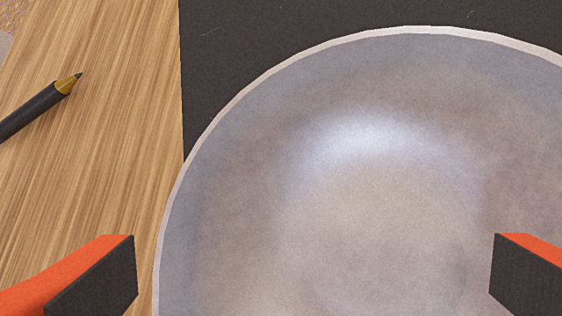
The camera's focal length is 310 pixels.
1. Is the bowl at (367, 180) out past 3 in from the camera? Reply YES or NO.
YES
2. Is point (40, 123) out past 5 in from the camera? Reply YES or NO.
YES
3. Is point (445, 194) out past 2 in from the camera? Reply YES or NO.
YES
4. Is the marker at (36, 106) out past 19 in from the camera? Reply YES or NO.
NO
